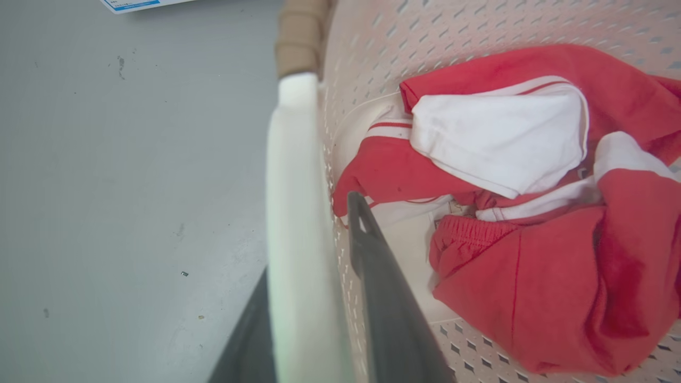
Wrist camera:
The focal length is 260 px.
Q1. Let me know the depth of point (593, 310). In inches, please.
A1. Point (593, 310) sits 6.8 inches from the camera.

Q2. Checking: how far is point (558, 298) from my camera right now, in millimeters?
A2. From the viewpoint of this photo, point (558, 298) is 180 millimeters away.

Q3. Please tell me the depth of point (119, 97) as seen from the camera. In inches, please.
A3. From the lens, point (119, 97) is about 16.6 inches away.

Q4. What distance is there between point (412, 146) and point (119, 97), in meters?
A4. Taking depth into account, point (412, 146) and point (119, 97) are 0.491 meters apart.

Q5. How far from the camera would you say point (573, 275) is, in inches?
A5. Relative to the camera, point (573, 275) sits at a depth of 7.0 inches.

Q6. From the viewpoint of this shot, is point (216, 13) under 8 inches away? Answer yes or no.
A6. no

